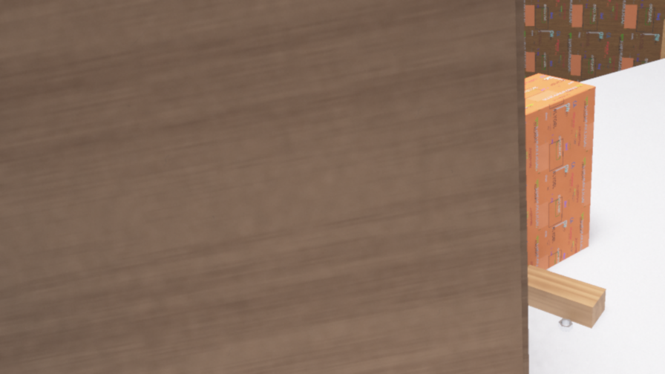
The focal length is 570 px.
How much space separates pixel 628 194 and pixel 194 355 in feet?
1.655

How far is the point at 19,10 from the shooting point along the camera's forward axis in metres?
0.231

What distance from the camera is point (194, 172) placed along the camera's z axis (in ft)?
0.882

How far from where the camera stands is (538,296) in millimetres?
476

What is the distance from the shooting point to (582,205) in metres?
0.519

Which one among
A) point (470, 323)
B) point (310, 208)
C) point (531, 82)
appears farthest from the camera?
point (531, 82)

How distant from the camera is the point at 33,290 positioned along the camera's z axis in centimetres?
29.0

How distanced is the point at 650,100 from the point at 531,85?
1.429 ft

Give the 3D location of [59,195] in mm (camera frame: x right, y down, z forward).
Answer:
(-130, 4, 268)

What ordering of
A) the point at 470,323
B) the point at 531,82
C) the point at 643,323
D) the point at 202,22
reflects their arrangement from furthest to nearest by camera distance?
the point at 531,82
the point at 643,323
the point at 470,323
the point at 202,22

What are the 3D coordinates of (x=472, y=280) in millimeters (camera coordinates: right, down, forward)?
(77, 51, 311)

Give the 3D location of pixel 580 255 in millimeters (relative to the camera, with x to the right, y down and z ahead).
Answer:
(235, 65, 536)

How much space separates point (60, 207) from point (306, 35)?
143 millimetres

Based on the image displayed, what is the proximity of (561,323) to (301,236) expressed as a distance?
277 millimetres

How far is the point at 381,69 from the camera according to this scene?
0.254 meters

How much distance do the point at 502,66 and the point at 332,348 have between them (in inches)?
7.06

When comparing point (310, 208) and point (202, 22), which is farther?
point (310, 208)

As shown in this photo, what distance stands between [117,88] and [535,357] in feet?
1.178

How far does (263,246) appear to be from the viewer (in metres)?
0.290

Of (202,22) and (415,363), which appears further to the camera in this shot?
(415,363)

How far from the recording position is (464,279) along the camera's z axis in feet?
1.019

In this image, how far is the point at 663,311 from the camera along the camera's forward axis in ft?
1.497
